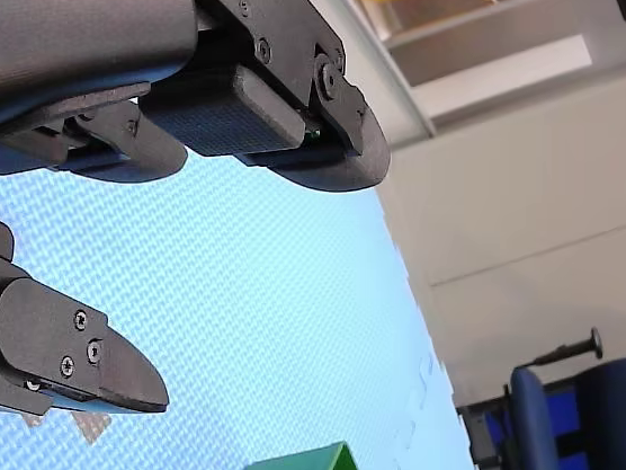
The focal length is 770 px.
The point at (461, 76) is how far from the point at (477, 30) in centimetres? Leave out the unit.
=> 19
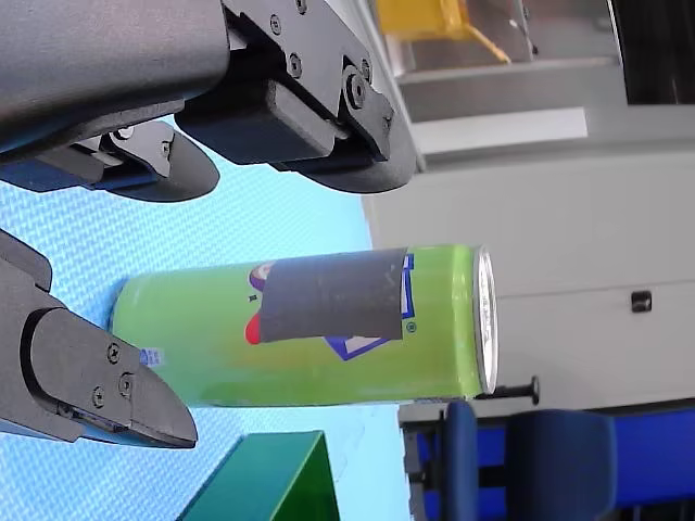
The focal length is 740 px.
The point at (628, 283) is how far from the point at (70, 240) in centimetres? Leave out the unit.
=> 257
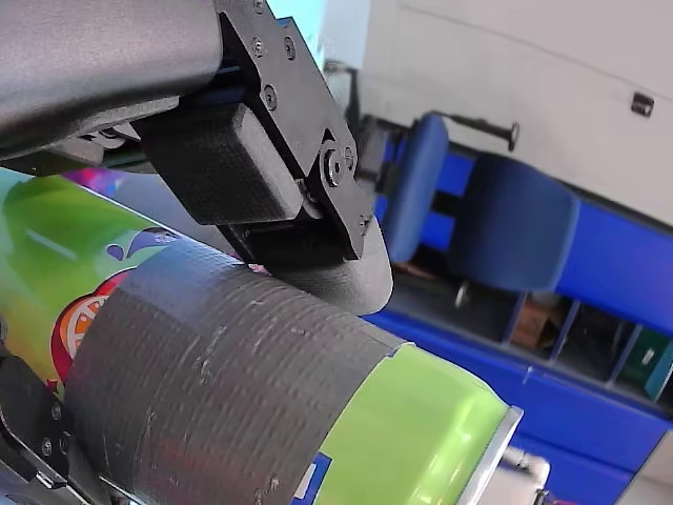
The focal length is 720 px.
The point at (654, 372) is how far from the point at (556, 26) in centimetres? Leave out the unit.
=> 161
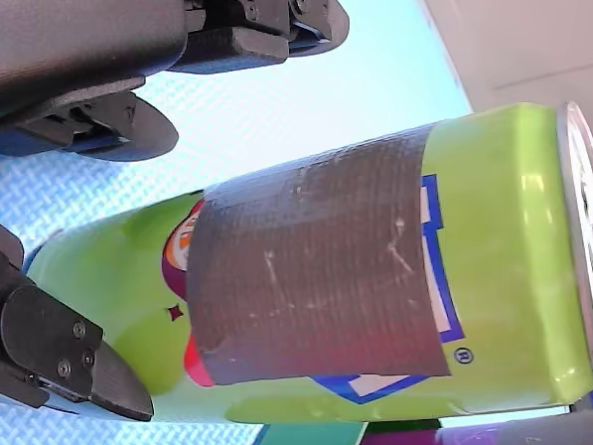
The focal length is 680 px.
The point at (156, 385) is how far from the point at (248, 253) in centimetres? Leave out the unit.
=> 4
